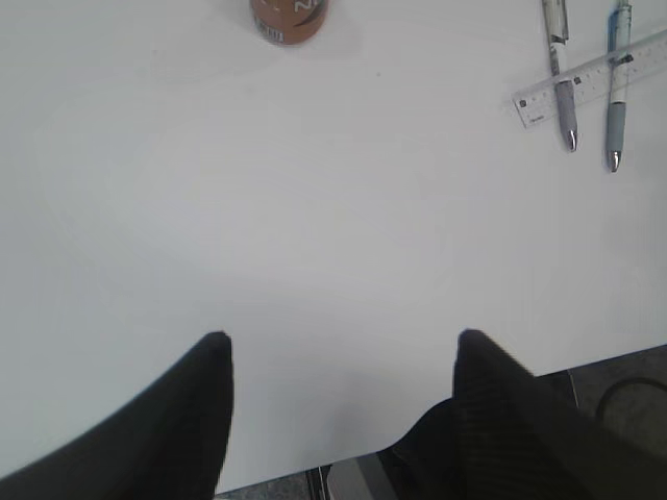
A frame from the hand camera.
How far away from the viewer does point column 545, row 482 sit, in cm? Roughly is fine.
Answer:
7 cm
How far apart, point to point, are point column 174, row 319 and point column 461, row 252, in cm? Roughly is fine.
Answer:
22 cm
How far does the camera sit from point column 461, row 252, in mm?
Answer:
400 mm
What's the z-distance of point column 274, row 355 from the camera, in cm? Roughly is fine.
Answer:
38 cm
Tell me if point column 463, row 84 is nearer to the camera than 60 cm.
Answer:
Yes
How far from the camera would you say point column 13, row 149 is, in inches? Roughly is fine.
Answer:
15 in
